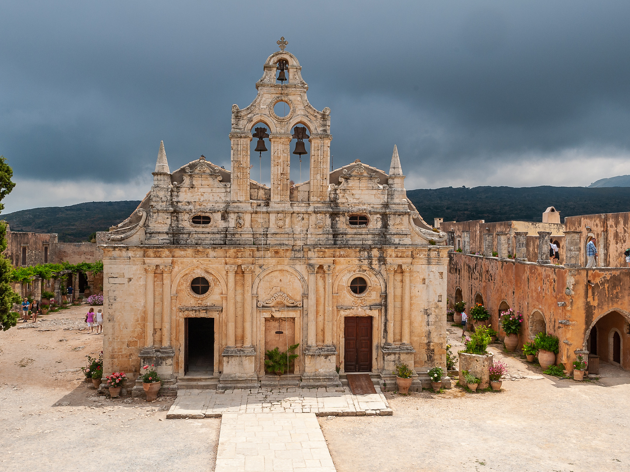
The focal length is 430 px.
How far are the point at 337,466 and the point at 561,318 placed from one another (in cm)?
1315

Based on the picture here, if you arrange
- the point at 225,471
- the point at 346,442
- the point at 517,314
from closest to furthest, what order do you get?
1. the point at 225,471
2. the point at 346,442
3. the point at 517,314

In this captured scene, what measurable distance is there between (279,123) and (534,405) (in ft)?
48.2

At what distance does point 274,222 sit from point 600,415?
13.7m

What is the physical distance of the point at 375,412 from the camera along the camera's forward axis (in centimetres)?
1505

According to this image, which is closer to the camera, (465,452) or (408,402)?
(465,452)

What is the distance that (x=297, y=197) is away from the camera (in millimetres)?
18331

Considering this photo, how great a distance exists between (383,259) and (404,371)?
14.6 feet

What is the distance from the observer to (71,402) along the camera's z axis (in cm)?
1581

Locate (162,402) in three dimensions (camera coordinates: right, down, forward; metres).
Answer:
(-5.62, 6.15, 15.75)

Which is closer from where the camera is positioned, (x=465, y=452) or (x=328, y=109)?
(x=465, y=452)

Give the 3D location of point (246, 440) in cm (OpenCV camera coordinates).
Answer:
(-206, 614, 1286)

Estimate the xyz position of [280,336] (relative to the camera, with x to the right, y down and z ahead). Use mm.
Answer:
(-1415, 4128, 17566)

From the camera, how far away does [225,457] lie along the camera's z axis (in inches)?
466

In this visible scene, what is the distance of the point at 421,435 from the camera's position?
1364 cm

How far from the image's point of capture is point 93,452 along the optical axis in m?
12.1

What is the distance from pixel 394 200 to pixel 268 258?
5809 millimetres

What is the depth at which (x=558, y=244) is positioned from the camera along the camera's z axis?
28.2 m

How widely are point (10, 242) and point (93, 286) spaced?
822cm

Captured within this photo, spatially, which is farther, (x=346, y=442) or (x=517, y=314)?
(x=517, y=314)

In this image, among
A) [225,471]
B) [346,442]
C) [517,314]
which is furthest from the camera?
[517,314]

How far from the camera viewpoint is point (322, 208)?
17699mm

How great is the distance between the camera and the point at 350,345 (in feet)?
58.4
